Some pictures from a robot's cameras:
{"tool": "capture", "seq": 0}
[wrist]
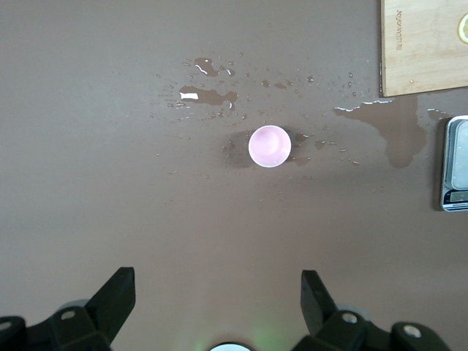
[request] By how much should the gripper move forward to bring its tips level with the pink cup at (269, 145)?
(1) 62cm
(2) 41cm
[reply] 2
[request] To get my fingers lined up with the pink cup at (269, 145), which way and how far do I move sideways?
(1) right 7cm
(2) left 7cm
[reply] 1
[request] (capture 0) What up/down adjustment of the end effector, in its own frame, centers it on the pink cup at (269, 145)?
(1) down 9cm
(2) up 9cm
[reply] 2
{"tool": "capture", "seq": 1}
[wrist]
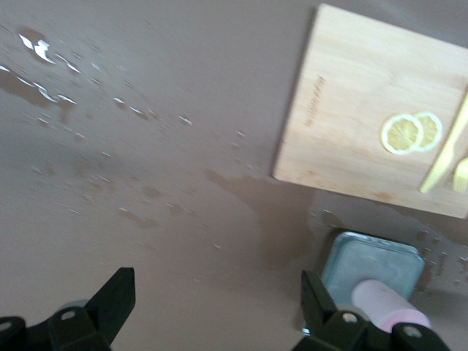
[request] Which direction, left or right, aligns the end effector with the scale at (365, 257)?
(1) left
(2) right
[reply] 2
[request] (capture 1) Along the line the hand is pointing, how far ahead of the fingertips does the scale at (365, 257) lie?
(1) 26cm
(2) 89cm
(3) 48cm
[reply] 1
